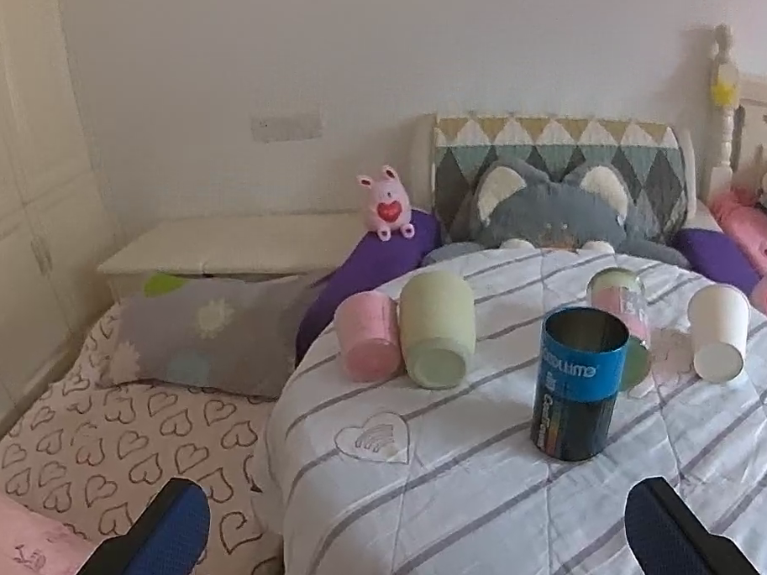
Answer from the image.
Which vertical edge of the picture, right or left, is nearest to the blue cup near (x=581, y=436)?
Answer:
right
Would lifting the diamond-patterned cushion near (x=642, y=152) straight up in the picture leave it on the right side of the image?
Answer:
yes
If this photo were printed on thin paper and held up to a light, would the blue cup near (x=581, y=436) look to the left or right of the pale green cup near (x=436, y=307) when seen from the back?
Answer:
left
